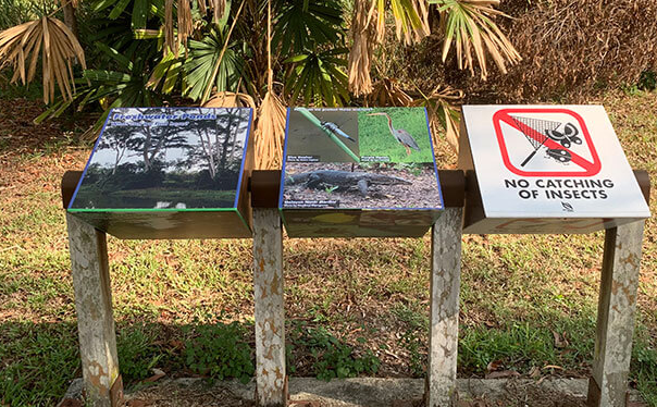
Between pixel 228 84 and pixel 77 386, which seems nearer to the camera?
pixel 77 386

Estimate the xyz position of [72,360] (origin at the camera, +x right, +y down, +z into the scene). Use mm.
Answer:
(-1125, 691, 2865)

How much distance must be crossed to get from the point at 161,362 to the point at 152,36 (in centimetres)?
291

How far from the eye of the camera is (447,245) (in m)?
2.24

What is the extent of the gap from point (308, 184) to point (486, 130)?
0.66 metres

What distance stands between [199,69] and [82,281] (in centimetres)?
263

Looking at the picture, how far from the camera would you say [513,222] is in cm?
206

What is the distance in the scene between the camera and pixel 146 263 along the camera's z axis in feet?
12.6

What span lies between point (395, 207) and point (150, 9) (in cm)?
349

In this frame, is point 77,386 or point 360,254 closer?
point 77,386

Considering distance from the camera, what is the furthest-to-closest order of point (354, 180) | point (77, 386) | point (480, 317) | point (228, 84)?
point (228, 84) → point (480, 317) → point (77, 386) → point (354, 180)

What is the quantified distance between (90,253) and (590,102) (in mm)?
5750

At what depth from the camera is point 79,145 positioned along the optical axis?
5.90 metres

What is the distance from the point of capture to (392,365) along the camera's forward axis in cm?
287

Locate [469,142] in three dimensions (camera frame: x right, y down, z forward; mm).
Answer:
(476, -207, 2180)

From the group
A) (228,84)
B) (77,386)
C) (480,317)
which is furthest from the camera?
(228,84)

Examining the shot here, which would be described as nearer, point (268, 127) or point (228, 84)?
point (268, 127)

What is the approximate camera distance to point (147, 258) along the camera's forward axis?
12.7ft

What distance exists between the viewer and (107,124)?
2.27 metres

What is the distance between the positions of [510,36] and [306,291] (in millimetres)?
3512

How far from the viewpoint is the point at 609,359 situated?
2316 millimetres

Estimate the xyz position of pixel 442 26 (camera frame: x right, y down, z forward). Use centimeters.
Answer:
(81, -126, 462)

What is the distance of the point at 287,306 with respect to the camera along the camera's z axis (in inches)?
134
